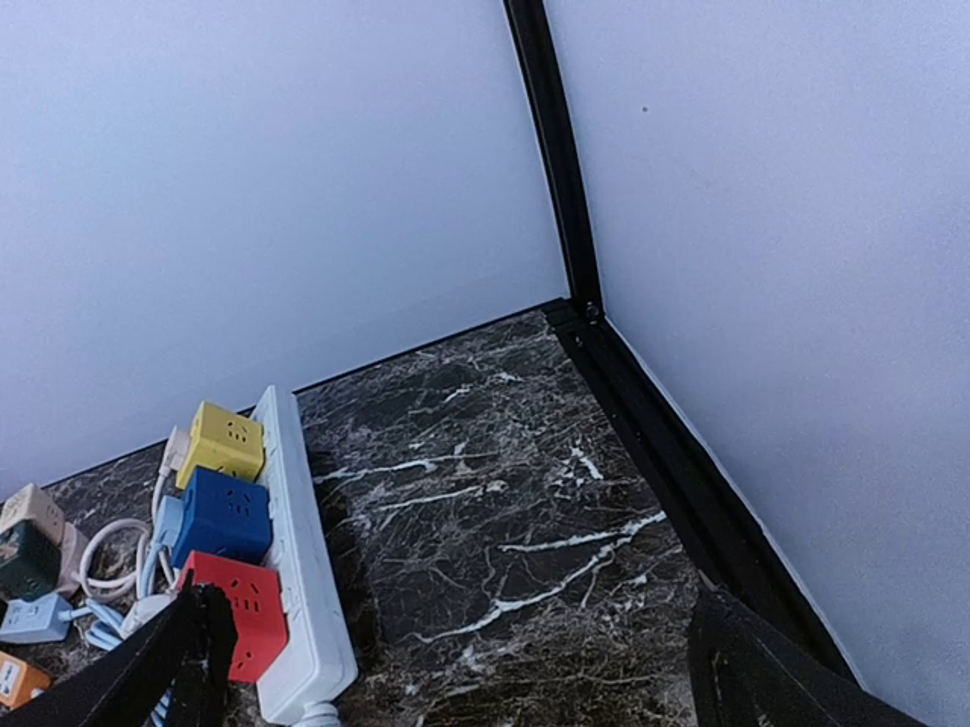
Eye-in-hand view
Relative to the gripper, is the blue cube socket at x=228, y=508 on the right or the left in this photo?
Left.
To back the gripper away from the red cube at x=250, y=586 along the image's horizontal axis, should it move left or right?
Right.
